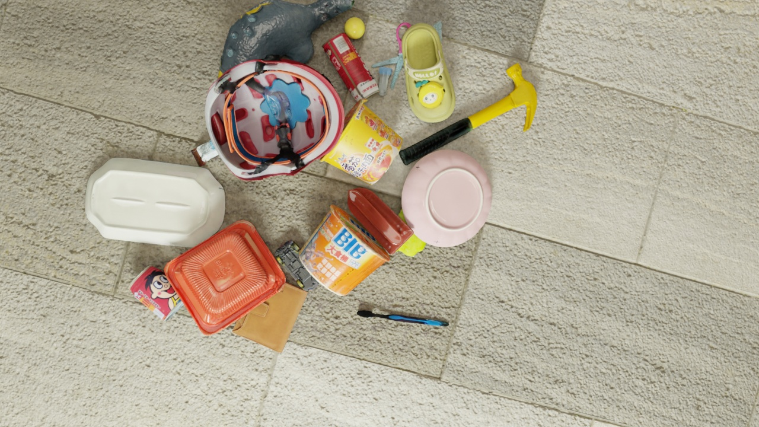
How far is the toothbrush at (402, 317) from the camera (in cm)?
109.2
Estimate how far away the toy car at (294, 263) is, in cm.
106.4
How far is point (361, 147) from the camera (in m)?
0.97
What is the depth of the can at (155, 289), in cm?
103.0
